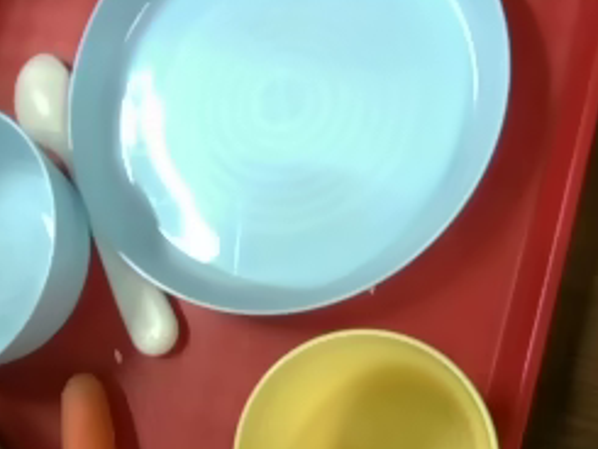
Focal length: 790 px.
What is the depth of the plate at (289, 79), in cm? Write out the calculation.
Physical size ≈ 18.5 cm
Edge pixels: (69, 91), (508, 91)
Apparent size = 508 - 69 = 439 px
Distance from the camera = focal length * physical size / apparent size = 790 * 18.5 / 439 = 33.3 cm
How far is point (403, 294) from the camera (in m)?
0.309
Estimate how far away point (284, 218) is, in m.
0.325
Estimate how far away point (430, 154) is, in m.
0.308
